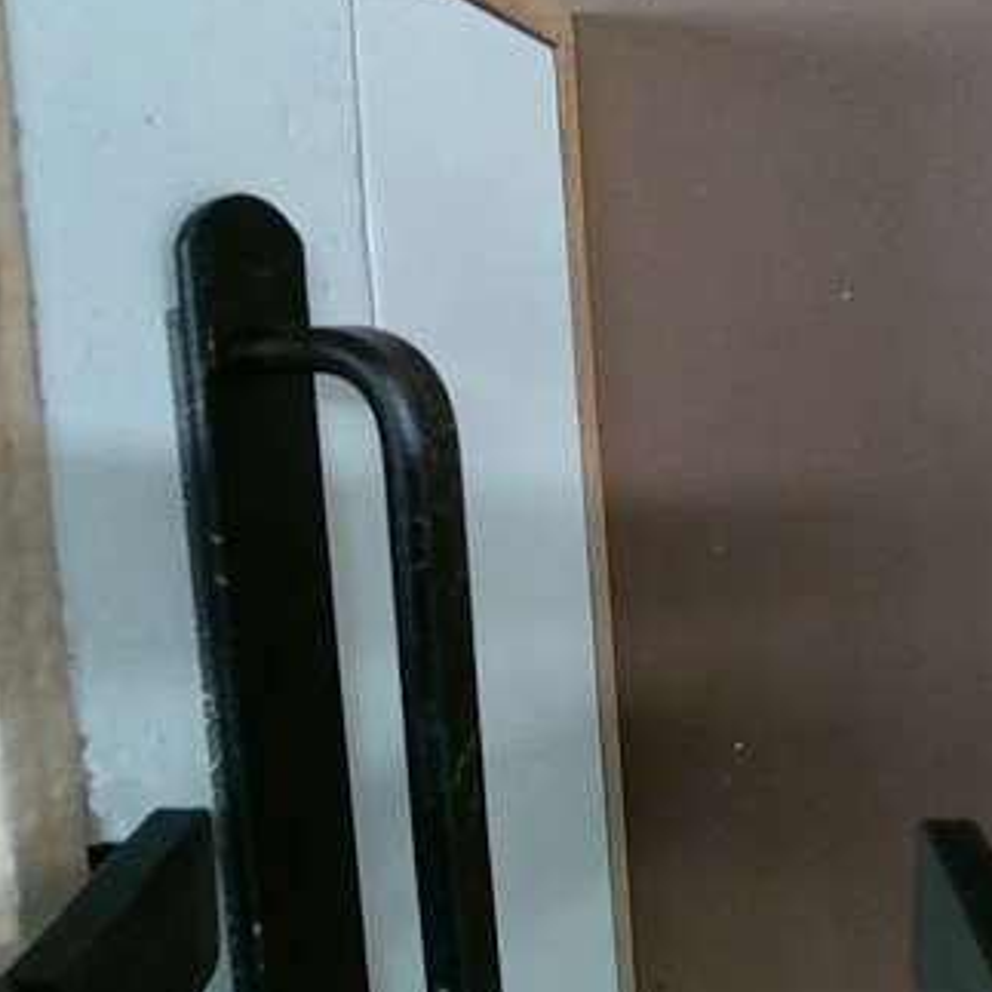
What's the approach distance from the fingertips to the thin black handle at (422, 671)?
Approximately 0.008 m

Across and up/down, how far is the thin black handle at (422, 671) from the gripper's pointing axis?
0.021 m to the left and 0.028 m up

